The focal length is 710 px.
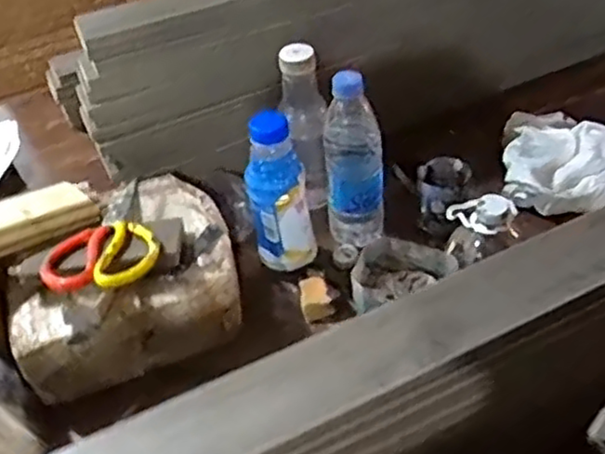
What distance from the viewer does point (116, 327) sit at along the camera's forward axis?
68.0cm

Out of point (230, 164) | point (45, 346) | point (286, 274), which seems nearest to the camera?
point (45, 346)

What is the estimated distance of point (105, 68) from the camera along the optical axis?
0.784 metres

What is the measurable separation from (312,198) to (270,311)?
164 mm

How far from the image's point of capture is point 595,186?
803 mm

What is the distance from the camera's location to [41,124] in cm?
110.1

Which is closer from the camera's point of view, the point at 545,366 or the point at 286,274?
the point at 545,366

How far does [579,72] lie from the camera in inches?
37.64

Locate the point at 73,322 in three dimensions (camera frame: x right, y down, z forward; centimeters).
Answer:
(-21.1, 8.8, 65.6)

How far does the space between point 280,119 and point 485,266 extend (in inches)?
11.69

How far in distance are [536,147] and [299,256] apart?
0.326 m

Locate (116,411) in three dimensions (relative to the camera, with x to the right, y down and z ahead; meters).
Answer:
(-0.195, 0.194, 0.746)

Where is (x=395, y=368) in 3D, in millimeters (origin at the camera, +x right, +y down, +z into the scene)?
(61, 93, 470)

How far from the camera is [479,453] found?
55.2cm

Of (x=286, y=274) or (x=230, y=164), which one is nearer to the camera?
(x=286, y=274)

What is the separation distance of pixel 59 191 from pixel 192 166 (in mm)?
218

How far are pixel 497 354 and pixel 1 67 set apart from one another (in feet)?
4.527

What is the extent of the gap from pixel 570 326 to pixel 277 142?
0.340 m

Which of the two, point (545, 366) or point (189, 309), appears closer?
point (545, 366)

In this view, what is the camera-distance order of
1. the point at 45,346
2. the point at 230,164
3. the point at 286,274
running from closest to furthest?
the point at 45,346
the point at 286,274
the point at 230,164

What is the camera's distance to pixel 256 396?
45.9cm

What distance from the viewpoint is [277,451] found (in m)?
0.447

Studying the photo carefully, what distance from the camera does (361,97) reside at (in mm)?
729
